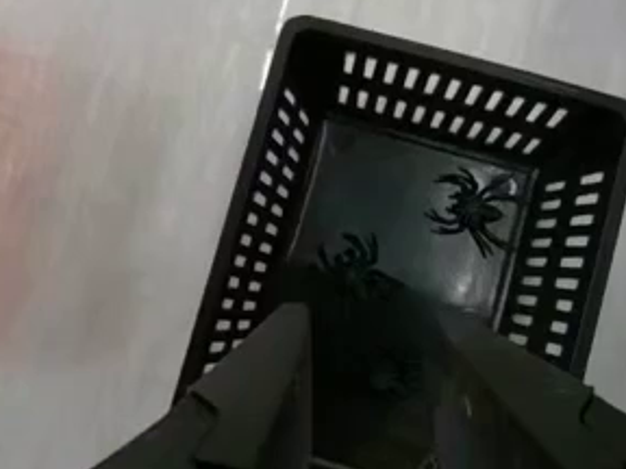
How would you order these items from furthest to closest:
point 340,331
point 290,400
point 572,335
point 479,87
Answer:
point 340,331
point 479,87
point 572,335
point 290,400

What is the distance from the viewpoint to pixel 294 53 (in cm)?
21.5

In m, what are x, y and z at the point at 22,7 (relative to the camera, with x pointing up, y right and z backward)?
(0.089, -0.114, -0.271)

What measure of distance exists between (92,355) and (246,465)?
216mm

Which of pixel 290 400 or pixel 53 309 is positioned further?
pixel 53 309

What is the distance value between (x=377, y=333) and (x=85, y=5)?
0.552ft

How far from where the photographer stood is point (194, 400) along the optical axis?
74 mm

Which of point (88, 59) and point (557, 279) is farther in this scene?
point (88, 59)

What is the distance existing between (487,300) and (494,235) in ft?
0.078

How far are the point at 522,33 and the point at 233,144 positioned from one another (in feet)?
0.387

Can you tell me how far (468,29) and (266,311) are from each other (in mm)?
131

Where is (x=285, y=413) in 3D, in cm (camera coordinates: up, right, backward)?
(-1.9, -0.3, -7.4)

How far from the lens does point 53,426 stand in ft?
0.853

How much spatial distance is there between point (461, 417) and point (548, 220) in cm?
16.8

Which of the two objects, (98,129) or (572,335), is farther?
(98,129)

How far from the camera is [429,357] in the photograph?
25.5 centimetres

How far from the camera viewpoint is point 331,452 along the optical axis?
0.253 metres

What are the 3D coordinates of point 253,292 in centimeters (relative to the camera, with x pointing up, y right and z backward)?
(-2.0, -2.0, -24.1)

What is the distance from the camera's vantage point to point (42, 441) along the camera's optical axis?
26.0 cm

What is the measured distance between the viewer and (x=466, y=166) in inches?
10.22

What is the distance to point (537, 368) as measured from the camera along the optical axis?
8.3cm

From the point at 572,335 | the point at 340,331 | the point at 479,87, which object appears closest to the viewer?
the point at 572,335

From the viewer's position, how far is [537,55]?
0.872 feet
